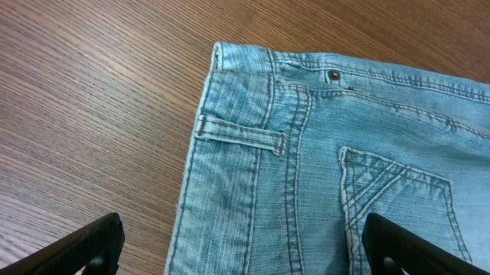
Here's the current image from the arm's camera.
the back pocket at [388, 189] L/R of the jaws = right
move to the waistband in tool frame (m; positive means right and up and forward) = +0.013, +0.043, +0.114
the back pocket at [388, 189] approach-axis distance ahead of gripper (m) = 0.074
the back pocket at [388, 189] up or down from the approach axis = down
